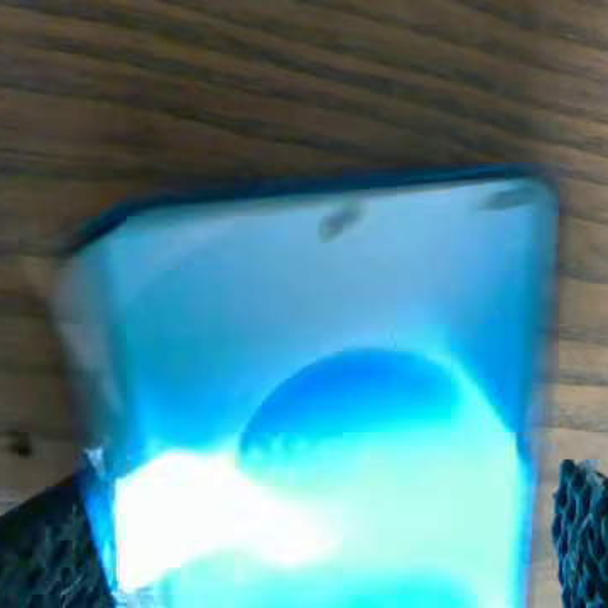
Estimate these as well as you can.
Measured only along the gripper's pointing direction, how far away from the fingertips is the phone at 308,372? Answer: About 0.7 centimeters.
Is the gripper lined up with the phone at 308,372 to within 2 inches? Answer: yep
